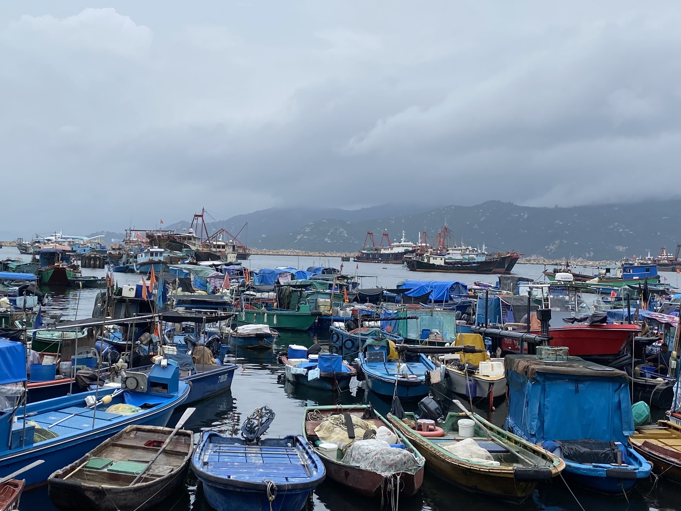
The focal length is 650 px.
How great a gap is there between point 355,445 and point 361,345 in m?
18.7

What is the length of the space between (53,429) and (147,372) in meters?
4.77

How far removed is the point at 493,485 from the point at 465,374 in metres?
10.3

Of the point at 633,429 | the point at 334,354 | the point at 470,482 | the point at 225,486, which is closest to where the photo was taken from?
the point at 225,486

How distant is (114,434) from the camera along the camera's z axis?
16.0m

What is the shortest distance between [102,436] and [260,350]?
2125 cm

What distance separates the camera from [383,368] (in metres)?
27.2

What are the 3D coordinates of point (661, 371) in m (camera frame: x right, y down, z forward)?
(14.27, 5.25, 30.36)

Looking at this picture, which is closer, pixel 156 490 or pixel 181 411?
pixel 156 490

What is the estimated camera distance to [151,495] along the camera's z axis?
43.5 feet

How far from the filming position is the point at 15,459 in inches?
528

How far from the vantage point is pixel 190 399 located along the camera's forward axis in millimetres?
23522

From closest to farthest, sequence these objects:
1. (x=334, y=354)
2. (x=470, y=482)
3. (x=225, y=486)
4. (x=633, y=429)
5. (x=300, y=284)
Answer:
1. (x=225, y=486)
2. (x=470, y=482)
3. (x=633, y=429)
4. (x=334, y=354)
5. (x=300, y=284)

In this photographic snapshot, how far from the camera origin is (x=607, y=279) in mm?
51805

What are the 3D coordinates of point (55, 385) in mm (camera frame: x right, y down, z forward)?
(-9542, 4345, 20771)

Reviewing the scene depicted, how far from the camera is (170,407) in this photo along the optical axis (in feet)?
62.7

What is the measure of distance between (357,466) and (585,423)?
626 cm

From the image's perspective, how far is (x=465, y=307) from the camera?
49.9m

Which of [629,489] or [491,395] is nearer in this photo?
[629,489]

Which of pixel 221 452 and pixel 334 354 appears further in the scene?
pixel 334 354

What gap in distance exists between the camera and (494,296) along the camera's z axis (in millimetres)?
40691

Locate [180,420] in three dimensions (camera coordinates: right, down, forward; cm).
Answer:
(-435, 450, 1716)

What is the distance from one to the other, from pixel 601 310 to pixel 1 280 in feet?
165
